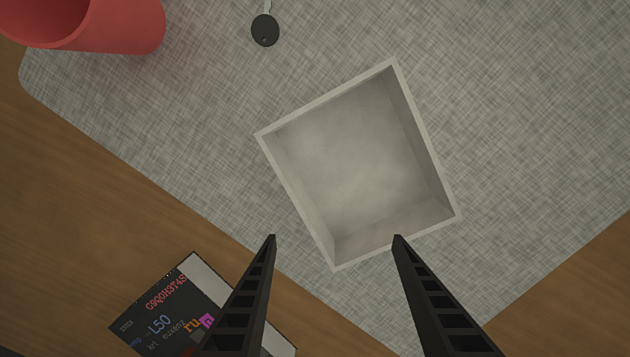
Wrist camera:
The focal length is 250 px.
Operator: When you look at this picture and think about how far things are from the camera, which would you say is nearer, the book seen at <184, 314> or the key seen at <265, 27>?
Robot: the key
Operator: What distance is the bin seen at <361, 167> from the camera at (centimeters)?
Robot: 25.3 centimeters
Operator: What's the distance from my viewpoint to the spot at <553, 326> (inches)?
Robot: 11.5 inches
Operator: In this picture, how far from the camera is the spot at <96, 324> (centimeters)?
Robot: 33.2 centimeters
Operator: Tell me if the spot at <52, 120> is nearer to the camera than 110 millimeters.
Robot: no
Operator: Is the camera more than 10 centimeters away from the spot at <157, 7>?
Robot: yes
